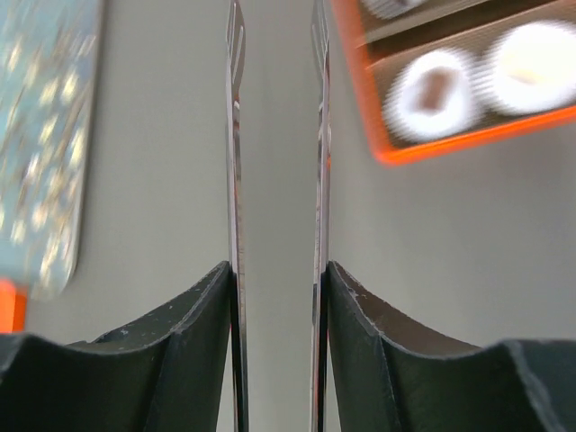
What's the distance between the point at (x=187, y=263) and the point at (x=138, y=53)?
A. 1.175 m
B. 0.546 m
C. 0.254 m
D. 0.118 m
C. 0.254 m
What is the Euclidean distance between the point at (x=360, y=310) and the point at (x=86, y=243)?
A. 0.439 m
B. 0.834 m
A. 0.439 m
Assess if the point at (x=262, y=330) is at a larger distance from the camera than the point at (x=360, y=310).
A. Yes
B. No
A. Yes
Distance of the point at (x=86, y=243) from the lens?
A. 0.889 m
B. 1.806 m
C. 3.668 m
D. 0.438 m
D. 0.438 m
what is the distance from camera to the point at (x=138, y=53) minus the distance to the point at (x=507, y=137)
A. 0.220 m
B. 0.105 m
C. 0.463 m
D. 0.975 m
B. 0.105 m
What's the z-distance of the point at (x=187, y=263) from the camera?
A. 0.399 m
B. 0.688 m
A. 0.399 m
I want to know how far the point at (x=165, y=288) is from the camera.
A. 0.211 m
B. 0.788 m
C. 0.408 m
C. 0.408 m
